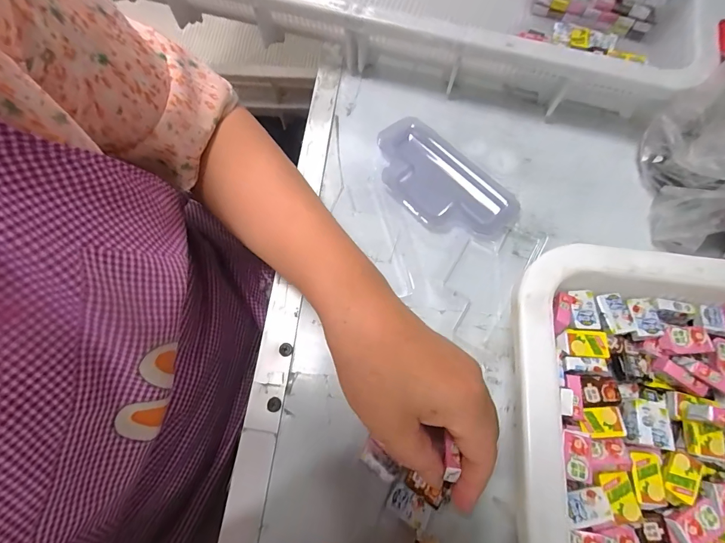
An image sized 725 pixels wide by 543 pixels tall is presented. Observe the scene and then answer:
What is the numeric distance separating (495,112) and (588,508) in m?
0.333

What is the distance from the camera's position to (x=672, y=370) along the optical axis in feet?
0.738

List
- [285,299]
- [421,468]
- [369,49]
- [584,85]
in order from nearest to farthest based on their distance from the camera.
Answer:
[421,468]
[285,299]
[584,85]
[369,49]

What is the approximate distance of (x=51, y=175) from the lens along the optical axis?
0.163 m

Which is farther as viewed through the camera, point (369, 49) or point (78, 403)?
point (369, 49)

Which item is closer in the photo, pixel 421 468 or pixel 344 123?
pixel 421 468

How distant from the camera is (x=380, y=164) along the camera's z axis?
1.108ft

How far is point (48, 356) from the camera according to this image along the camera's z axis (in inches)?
6.36

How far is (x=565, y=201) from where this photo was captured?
32.8 cm

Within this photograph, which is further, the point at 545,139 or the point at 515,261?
the point at 545,139

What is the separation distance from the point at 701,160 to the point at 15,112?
0.405 metres

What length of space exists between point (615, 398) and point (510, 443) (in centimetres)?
7.2

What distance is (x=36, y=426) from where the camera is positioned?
0.516 ft

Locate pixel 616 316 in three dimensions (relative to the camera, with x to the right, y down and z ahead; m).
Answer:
(0.162, 0.029, 0.236)

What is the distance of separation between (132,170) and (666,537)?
13.82 inches

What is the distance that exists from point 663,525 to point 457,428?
0.136 meters

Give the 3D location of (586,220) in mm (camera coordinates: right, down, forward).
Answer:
(193, -44, 319)

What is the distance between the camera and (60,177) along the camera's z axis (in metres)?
0.166

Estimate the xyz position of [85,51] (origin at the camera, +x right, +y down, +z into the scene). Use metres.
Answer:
(-0.136, -0.109, 0.183)

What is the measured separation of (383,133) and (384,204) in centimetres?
7.6

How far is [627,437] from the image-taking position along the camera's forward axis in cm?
21.5

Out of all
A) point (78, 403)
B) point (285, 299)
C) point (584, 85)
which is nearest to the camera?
point (78, 403)

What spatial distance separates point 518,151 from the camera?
35.2 centimetres
